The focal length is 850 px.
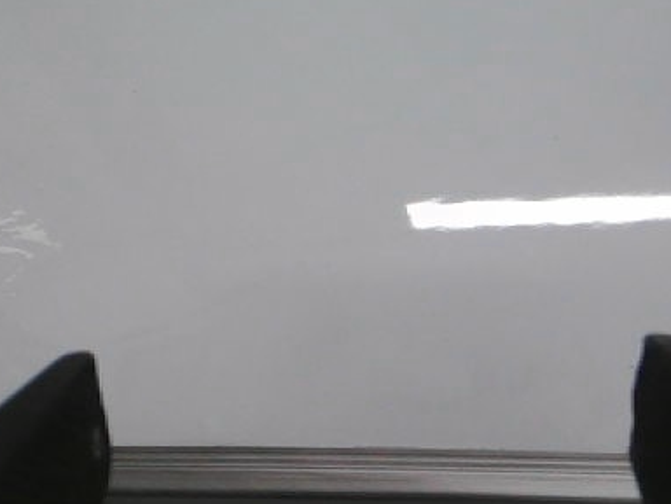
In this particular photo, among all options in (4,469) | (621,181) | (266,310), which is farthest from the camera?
(266,310)

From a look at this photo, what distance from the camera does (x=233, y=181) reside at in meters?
0.370

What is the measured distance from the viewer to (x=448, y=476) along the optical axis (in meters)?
0.352

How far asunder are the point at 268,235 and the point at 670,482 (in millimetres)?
275

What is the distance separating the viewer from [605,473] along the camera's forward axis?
13.50 inches

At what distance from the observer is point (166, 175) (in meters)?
0.375

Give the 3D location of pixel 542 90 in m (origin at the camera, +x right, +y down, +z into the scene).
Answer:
(0.085, -0.066, 0.345)

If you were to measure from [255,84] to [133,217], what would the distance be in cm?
7.9

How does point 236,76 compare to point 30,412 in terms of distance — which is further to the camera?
point 236,76

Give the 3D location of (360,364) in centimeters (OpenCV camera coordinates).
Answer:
(1.1, 4.6, 36.1)

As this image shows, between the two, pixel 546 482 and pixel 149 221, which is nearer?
pixel 546 482

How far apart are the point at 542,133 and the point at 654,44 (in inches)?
2.25

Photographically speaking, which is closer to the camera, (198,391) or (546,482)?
(546,482)

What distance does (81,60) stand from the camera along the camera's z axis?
38.2 cm

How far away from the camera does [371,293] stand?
0.359 metres

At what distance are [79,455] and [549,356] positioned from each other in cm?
27.0

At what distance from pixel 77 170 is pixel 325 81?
0.385ft

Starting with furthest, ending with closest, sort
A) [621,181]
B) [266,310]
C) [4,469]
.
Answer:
[266,310]
[621,181]
[4,469]

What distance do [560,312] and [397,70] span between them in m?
0.120

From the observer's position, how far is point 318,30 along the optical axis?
0.361 meters

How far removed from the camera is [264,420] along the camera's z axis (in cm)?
36.8

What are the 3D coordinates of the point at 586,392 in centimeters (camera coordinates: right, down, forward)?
(10.0, 5.6, 34.5)

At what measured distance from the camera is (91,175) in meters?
0.381
